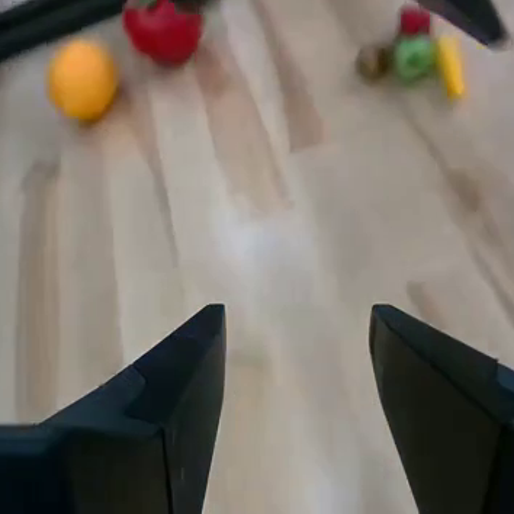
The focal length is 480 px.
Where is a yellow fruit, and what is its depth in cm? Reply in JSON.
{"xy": [82, 70], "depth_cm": 39.3}
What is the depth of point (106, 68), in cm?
40.7
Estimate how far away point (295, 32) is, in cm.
42.5
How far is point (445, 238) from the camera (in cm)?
28.6
